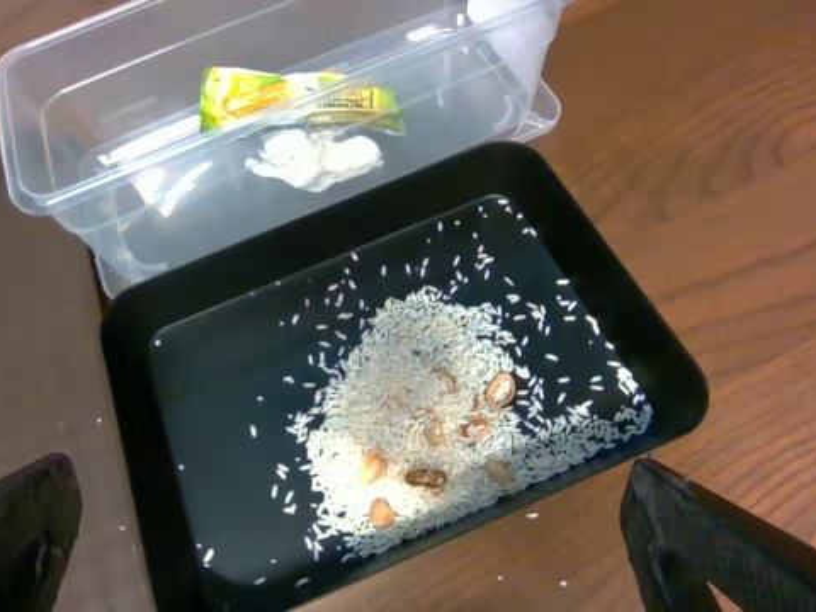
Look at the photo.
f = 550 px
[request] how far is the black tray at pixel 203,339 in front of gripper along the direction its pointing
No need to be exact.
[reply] 22 centimeters.
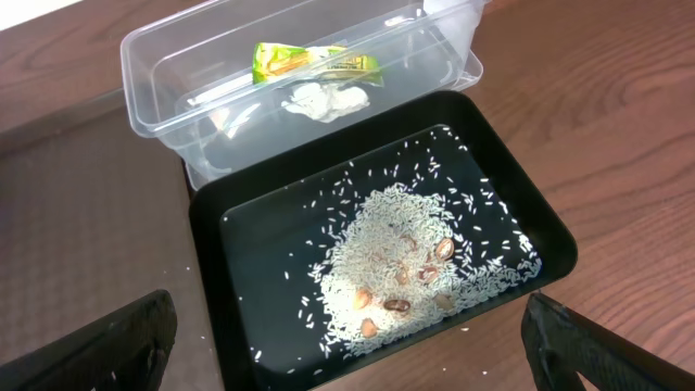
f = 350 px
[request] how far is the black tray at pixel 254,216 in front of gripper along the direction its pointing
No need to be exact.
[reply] 22 centimeters.
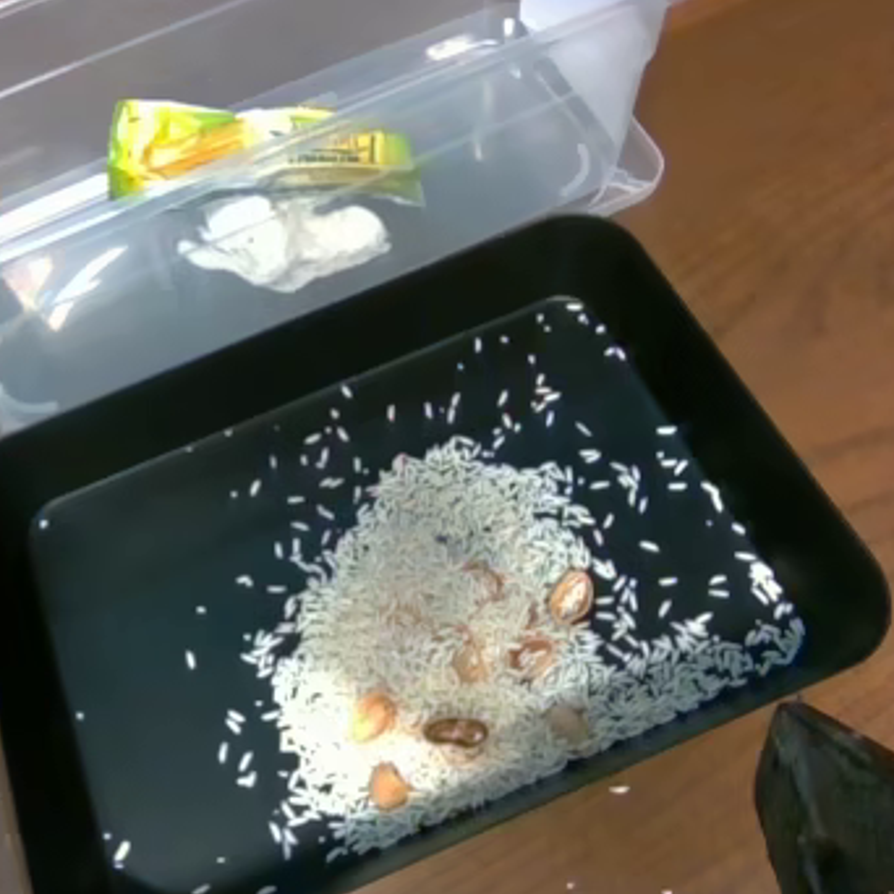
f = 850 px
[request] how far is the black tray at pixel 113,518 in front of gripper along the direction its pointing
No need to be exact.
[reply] 22 centimeters.
